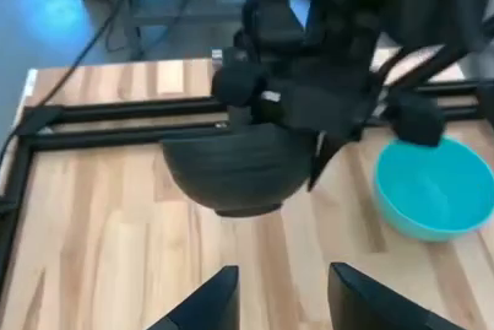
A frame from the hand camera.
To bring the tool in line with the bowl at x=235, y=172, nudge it left.
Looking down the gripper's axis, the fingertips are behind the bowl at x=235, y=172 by 18.6 cm.
